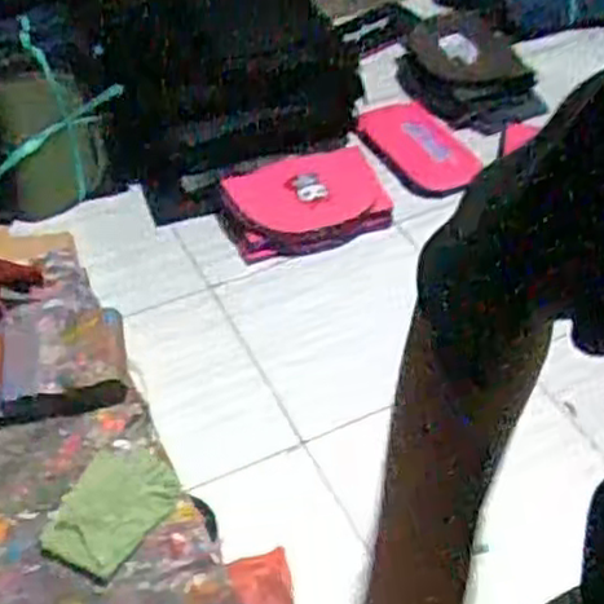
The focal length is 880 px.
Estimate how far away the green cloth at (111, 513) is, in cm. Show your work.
Edges: (157, 454), (68, 565)
Physical size ~ 9.0 cm
Size in pixels = sqrt((157 - 68)**2 + (565 - 454)**2) = 142 px
Distance from the camera = focal length * physical size / size in pixels = 880 * 9.0 / 142 = 55.8 cm
